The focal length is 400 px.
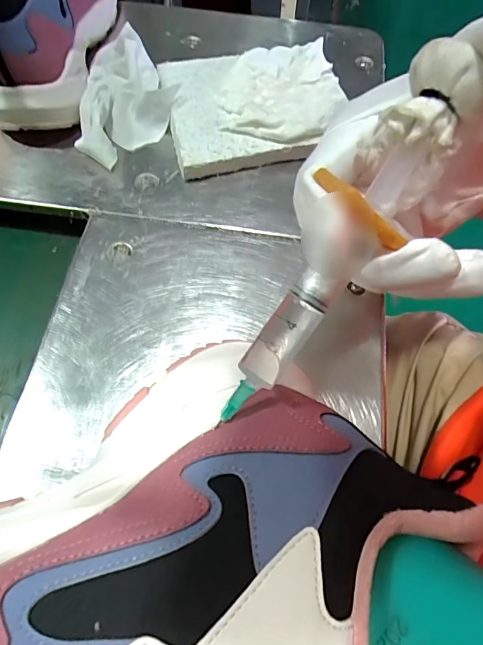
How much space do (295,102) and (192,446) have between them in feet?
0.997

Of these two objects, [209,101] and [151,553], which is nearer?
[151,553]

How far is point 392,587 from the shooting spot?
12.5cm

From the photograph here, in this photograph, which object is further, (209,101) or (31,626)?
(209,101)

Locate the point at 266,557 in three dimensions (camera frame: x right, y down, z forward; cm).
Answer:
(0.7, 6.9, 11.7)

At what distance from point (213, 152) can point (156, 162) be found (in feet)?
0.179

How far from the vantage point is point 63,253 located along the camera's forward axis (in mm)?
345

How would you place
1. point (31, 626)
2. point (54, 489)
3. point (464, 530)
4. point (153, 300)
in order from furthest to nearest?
1. point (153, 300)
2. point (54, 489)
3. point (464, 530)
4. point (31, 626)

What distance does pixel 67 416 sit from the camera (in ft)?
0.813

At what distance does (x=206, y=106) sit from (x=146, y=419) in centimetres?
29.1

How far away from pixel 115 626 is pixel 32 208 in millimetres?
315

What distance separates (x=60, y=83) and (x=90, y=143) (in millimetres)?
60

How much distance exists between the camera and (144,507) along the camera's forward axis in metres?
0.134

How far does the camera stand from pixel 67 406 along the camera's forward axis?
0.826 feet

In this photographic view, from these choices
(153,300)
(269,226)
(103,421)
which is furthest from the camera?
(269,226)

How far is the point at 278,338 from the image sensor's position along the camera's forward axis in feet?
0.510

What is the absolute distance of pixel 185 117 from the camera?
342 mm

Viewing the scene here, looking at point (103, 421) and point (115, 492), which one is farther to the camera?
point (103, 421)

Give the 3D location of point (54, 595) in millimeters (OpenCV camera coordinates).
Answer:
(-54, 79, 115)

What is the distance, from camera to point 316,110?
334mm

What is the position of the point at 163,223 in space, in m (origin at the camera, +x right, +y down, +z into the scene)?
(-0.063, -0.079, 0.317)

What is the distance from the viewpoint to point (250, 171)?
0.337m

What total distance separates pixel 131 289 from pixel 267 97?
20.8 cm
